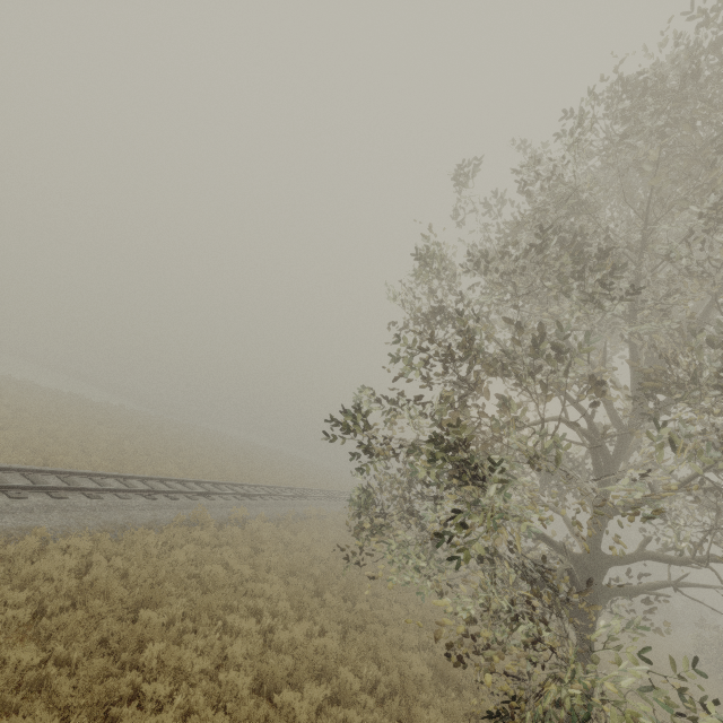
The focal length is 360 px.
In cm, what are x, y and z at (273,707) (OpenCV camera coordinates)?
(-168, 665, 694)

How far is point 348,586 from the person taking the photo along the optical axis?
13.3m

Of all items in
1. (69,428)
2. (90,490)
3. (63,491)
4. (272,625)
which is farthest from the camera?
(69,428)

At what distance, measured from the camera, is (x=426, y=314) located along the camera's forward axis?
9.02m

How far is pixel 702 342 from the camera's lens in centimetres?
879

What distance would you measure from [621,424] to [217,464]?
2634 centimetres

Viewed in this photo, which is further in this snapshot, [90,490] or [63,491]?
[90,490]

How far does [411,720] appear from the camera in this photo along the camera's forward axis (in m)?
7.45

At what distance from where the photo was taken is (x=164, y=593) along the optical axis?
814 centimetres

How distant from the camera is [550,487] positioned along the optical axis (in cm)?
1457

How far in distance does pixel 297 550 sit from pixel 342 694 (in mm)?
7983

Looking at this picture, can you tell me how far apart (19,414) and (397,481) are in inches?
852

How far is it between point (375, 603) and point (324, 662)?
4.78m

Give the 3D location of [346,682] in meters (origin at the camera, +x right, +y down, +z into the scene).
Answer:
(-0.34, 7.24, 8.15)

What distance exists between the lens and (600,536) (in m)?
9.71

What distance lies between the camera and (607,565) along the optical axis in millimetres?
9438

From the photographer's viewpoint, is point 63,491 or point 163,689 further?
point 63,491

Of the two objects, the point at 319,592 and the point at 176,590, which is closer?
the point at 176,590

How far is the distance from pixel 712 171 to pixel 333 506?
1039 inches

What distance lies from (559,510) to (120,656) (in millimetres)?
11677

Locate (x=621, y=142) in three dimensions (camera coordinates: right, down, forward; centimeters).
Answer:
(550, -462, 763)

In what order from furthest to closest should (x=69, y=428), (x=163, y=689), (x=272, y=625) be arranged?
(x=69, y=428) → (x=272, y=625) → (x=163, y=689)
